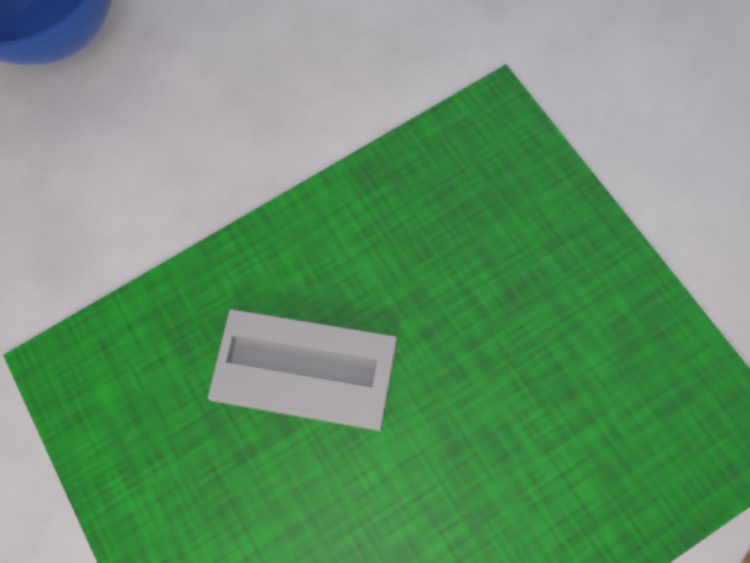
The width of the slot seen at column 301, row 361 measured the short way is 1.5 centimetres.
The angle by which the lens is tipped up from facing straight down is 18 degrees.
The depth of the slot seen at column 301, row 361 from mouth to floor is 0.9 centimetres.
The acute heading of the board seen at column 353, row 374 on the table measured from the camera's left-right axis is 10 degrees.
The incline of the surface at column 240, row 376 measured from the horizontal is 0 degrees.
